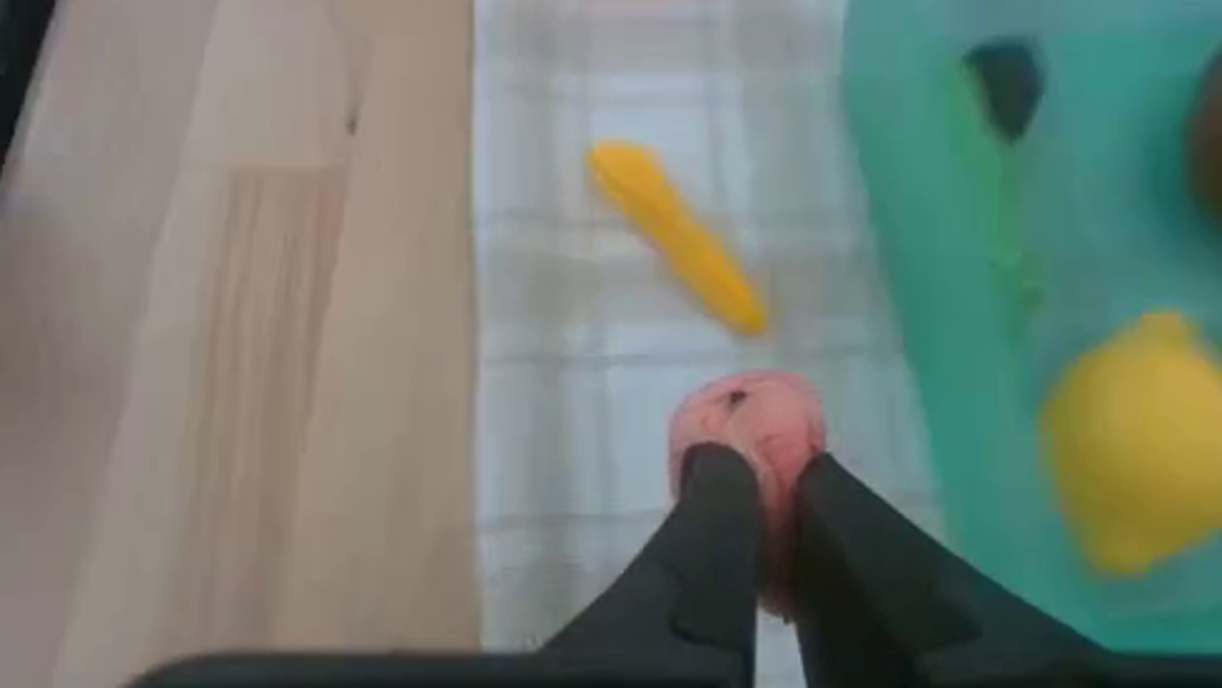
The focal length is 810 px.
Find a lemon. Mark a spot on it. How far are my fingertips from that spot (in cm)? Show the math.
Where the fingertips would meet: at (778, 496), depth ≈ 10.9 cm
Lemon: at (1148, 417), depth ≈ 16.5 cm
Ahead = object depth - fingertip depth = 16.5 - 10.9 = 5.6 cm
Right of the fingertips ≈ 8.1 cm
Down from the fingertips ≈ -0.6 cm
Distance = sqrt(ahead^2 + right^2 + down^2) = sqrt(5.6^2 + 8.1^2 + (-0.6)^2) = 9.9 cm
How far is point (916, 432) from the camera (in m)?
0.204
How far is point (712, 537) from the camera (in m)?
0.077
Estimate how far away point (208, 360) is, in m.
0.206
